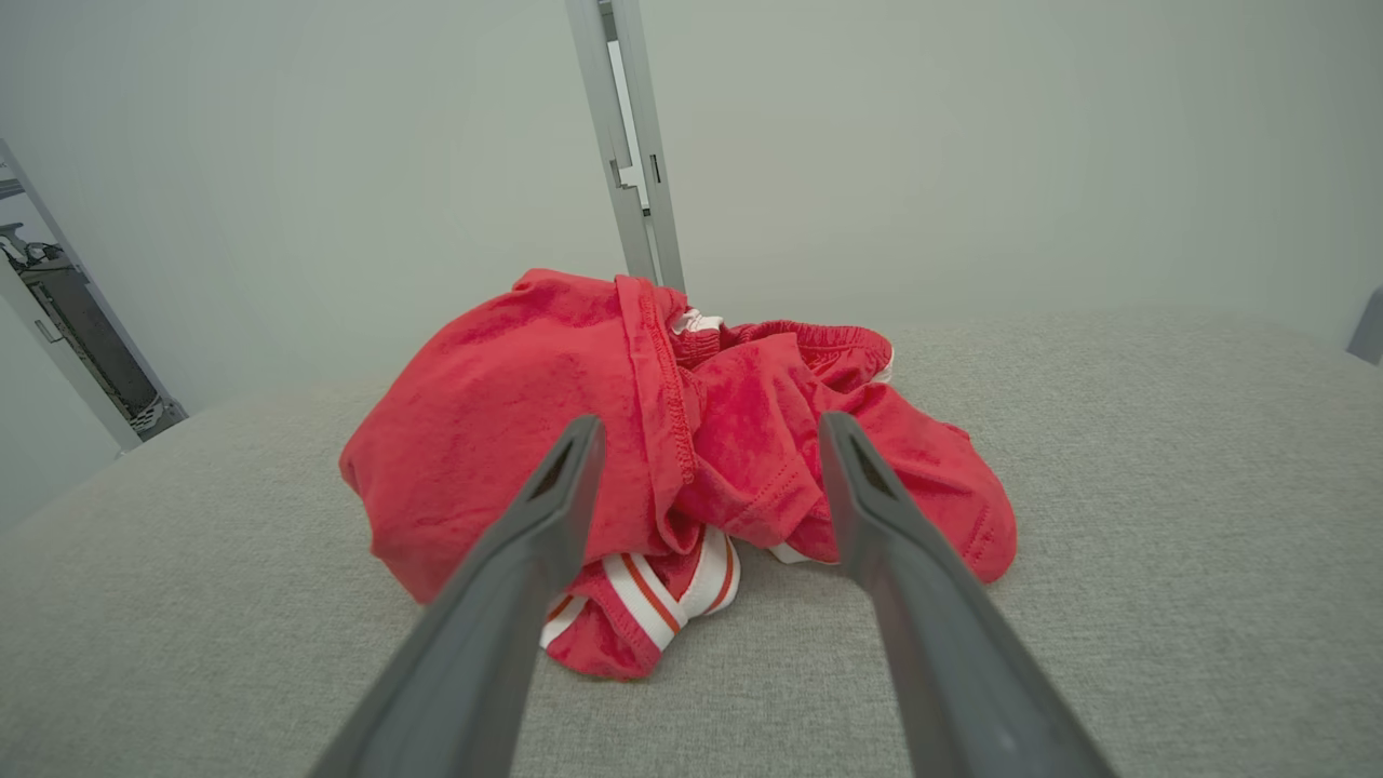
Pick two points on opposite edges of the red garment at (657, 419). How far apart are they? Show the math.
Actual size ≈ 15.9 cm
Edge pixels: (618, 276), (710, 612)
Apparent size = √((710 − 618)² + (612 − 276)²) = 348 px
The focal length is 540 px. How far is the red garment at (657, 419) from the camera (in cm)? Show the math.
Distance from the camera = focal length × actual size / apparent size = 540 × 15.9 / 348 = 24.7 cm
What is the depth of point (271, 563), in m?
0.299
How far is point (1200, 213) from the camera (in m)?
0.622
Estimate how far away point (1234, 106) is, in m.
0.565
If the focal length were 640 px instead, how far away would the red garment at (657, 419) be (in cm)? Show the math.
Distance from the camera = focal length × actual size / apparent size = 640 × 15.9 / 348 = 29.2 cm
